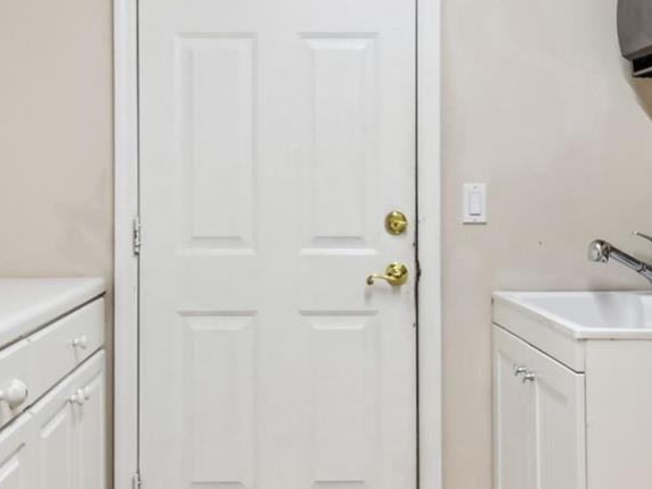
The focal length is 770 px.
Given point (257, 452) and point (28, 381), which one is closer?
point (28, 381)

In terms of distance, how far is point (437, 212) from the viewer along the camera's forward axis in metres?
2.24

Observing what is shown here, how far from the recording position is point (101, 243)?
222 cm

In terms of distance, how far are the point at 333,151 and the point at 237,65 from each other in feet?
1.22

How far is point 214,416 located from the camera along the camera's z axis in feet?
7.39

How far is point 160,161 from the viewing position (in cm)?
221

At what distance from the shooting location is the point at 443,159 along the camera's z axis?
2263mm

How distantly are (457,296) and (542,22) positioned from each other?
2.75ft

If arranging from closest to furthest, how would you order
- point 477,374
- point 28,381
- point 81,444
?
point 28,381 < point 81,444 < point 477,374

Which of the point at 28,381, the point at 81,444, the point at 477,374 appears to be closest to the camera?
the point at 28,381

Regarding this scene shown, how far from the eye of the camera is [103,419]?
2.19 metres

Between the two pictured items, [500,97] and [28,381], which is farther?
[500,97]

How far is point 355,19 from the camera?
87.2 inches

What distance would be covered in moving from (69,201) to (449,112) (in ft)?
3.72

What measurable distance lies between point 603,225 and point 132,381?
144 centimetres

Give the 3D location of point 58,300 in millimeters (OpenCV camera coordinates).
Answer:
(-615, 125, 1743)

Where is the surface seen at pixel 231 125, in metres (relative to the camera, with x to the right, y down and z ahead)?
(-0.28, -0.35, 2.22)

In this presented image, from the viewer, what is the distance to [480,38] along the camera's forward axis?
2.25m

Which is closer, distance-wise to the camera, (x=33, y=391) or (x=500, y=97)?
(x=33, y=391)

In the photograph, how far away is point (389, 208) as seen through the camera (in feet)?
7.38

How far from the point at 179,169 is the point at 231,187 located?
0.16 meters

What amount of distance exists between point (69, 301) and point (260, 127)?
74cm

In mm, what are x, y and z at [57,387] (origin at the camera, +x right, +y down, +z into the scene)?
(-609, 319, 1725)
